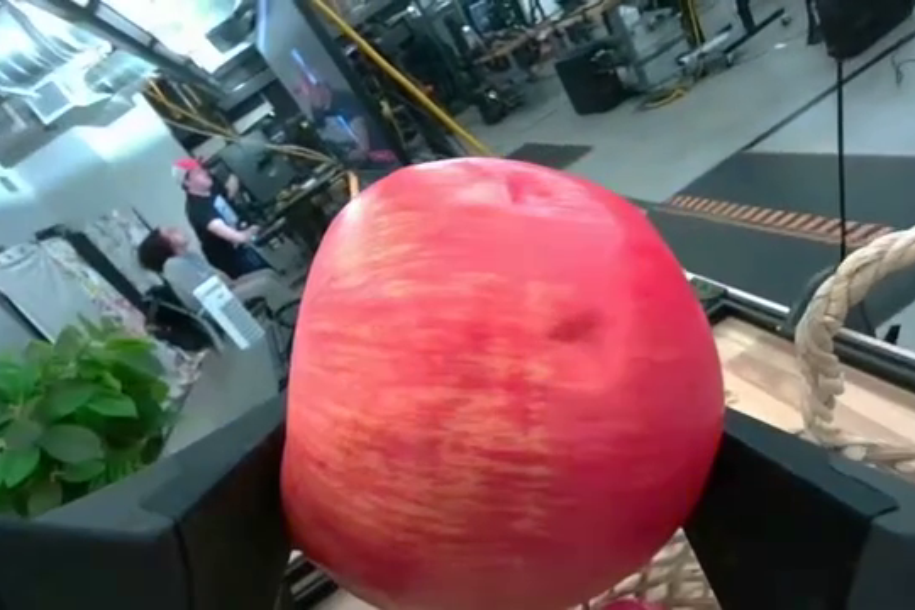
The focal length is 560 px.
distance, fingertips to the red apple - 1.7in
